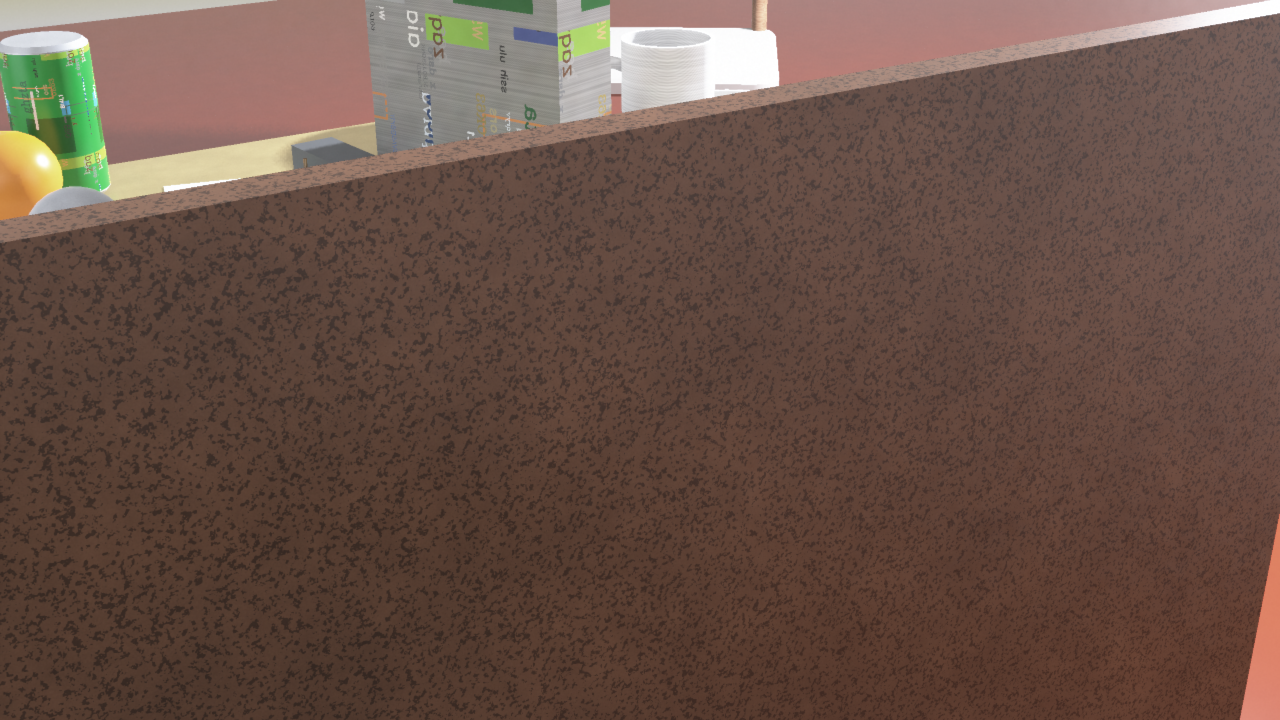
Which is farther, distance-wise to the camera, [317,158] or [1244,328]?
[317,158]

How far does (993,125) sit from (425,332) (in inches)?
9.92

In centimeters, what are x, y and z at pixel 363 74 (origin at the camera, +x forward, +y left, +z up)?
(445.8, 82.5, 85.2)

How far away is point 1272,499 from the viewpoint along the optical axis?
0.813m

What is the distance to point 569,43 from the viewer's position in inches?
41.15

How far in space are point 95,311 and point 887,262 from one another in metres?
0.302

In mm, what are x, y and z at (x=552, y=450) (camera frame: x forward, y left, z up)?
(527, 31, -32)

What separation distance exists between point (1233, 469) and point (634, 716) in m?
0.373

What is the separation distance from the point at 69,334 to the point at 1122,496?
0.511 metres

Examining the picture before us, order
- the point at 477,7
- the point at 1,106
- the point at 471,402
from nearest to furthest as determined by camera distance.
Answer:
the point at 471,402, the point at 477,7, the point at 1,106

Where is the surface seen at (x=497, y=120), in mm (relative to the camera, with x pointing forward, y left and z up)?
(1093, 104, 175)

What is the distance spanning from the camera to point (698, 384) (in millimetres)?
554

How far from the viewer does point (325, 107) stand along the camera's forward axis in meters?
4.106

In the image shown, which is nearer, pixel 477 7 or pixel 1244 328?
pixel 1244 328

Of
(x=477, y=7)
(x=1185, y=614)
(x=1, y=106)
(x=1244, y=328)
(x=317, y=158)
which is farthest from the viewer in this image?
(x=1, y=106)

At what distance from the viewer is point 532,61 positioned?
41.51 inches

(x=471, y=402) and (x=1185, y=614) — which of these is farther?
(x=1185, y=614)

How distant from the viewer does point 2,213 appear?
107.3 centimetres

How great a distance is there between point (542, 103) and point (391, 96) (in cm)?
15.3

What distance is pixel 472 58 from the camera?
1.088 metres

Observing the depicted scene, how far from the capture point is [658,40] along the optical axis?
120.2cm

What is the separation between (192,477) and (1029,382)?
37.3cm

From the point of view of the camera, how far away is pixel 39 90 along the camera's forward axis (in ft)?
3.670
